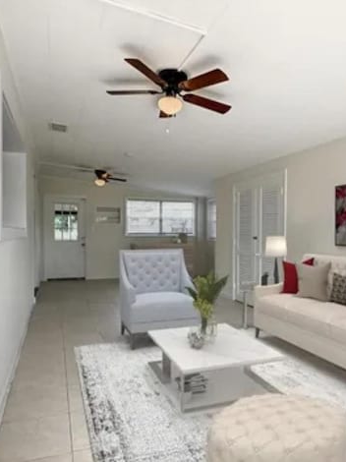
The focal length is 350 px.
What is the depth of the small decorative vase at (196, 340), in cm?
254.7
